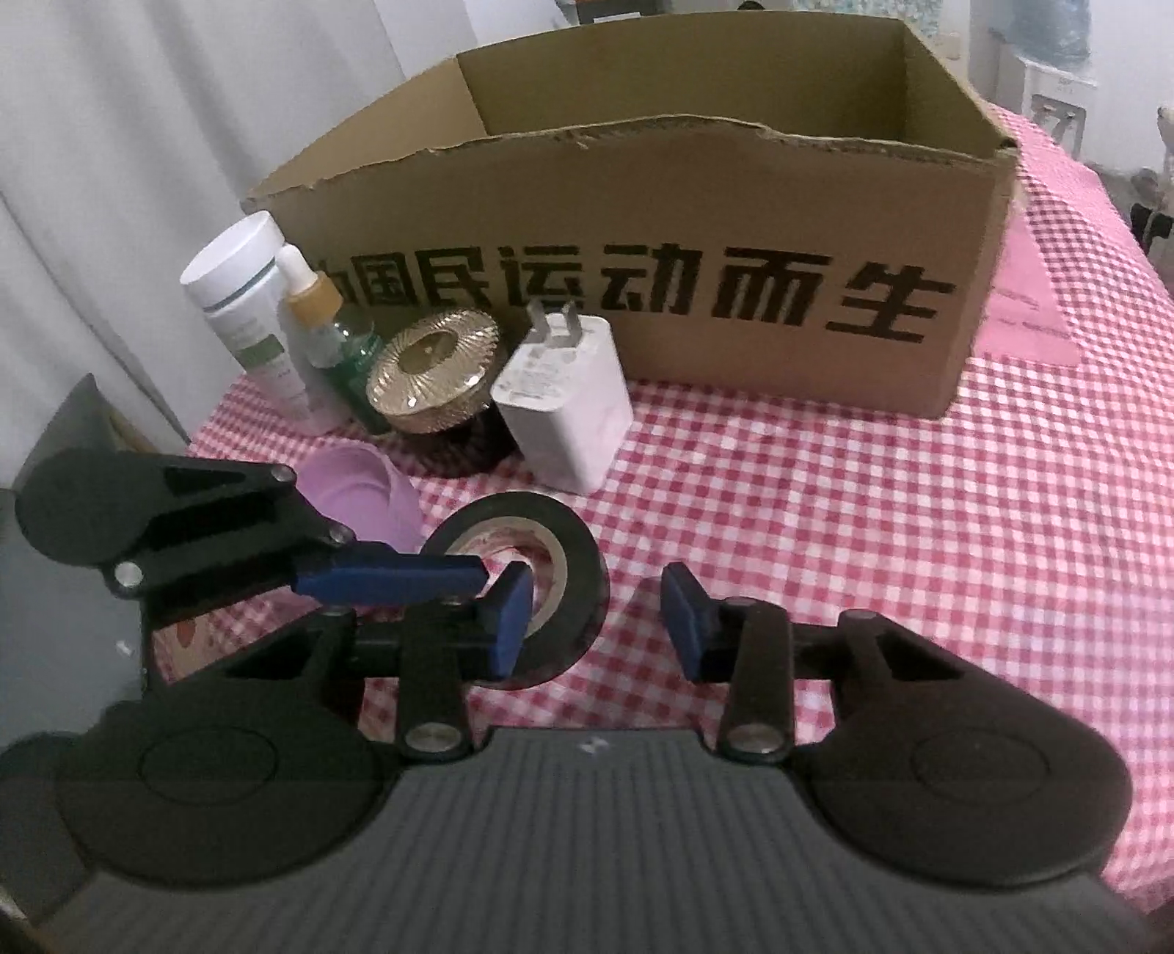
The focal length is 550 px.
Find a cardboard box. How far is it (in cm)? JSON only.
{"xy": [660, 219], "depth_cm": 15.2}
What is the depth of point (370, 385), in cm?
19.8
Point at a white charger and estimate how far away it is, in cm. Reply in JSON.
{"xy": [566, 412], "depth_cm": 16.5}
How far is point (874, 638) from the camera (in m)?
0.08
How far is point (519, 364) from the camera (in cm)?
17.6
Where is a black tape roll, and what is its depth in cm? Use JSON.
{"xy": [581, 587], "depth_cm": 15.9}
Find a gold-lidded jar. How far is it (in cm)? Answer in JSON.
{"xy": [436, 375], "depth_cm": 18.9}
